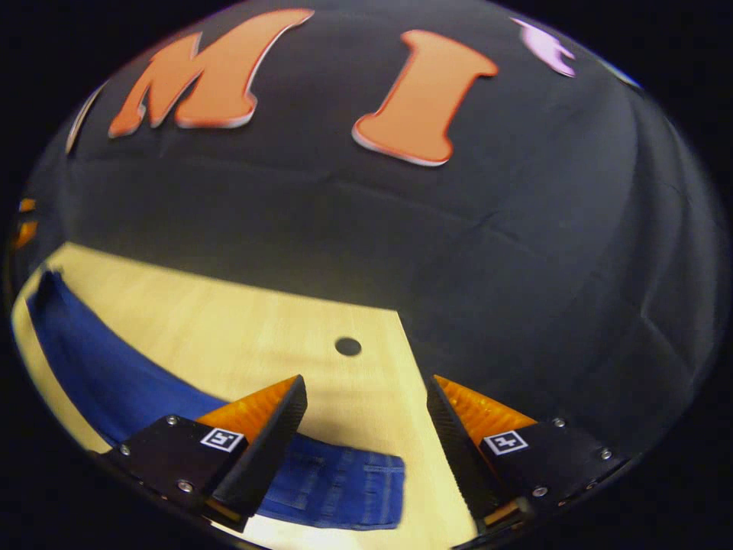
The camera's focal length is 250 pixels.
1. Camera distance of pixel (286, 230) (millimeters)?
It's about 513 millimeters away.
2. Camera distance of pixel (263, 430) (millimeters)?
78 millimeters or so.
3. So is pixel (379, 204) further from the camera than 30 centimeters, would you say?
yes
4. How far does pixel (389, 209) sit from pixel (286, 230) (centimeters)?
Roughly 23.0 centimeters.
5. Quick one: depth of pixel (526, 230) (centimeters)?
Around 60.7 centimeters.
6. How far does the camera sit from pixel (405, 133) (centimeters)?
Roughly 39.0 centimeters from the viewpoint.
